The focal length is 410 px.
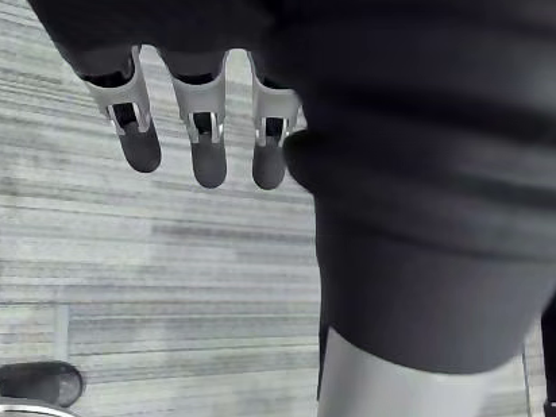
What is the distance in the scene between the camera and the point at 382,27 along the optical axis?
0.182 feet

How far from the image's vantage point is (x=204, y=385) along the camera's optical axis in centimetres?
62.1

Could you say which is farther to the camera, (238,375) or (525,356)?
(525,356)

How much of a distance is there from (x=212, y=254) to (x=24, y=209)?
27.0 centimetres

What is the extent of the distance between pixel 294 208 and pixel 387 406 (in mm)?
683

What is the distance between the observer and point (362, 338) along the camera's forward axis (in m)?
0.073

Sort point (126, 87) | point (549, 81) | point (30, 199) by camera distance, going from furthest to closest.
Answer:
point (30, 199) > point (126, 87) > point (549, 81)

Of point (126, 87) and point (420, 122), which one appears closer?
point (420, 122)

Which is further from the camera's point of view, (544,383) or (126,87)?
(544,383)

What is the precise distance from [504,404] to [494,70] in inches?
41.46

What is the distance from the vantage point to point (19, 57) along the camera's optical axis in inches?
24.12

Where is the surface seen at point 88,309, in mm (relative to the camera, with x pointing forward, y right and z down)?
(577, -269, 144)

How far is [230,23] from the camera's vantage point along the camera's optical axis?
0.080 m

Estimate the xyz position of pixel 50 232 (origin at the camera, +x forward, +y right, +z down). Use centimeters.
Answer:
(58.0, -31.9, 3.5)

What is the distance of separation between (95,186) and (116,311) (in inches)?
7.33

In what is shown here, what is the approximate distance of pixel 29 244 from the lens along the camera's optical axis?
565 mm

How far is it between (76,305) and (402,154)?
0.612m

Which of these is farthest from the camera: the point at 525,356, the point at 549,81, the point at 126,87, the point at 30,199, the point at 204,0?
the point at 525,356

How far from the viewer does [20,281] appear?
1.810 feet

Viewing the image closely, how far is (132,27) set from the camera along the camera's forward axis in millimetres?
87

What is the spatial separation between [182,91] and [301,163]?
3.51 inches

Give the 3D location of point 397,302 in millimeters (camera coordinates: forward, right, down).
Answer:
(67, 20, 16)

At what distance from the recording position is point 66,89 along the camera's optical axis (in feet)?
2.067
